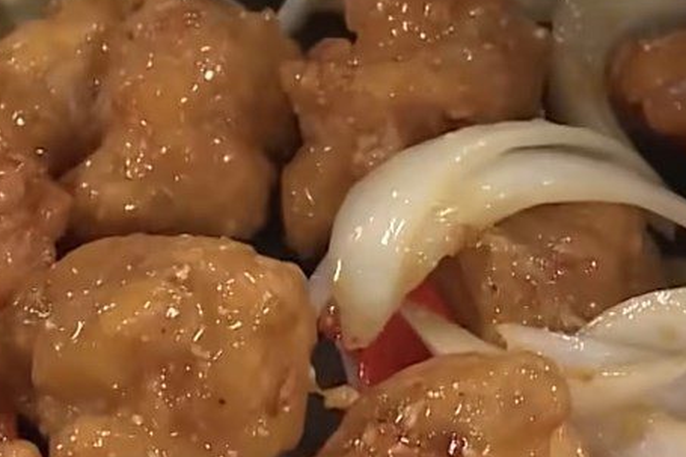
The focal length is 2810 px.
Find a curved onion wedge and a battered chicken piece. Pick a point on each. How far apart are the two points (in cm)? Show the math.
Curved onion wedge: pixel (472, 202), depth ≈ 41.6 cm
Battered chicken piece: pixel (403, 58), depth ≈ 43.1 cm
Offset in the image plane ≈ 2.4 cm
Depth offset = 43.1 - 41.6 = 1.5 cm
Total distance = sqrt(offset in the image plane^2 + depth offset^2) = sqrt(2.4^2 + 1.5^2) = 2.8 cm
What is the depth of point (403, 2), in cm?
43.6
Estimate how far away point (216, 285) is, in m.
0.393
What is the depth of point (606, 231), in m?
0.419
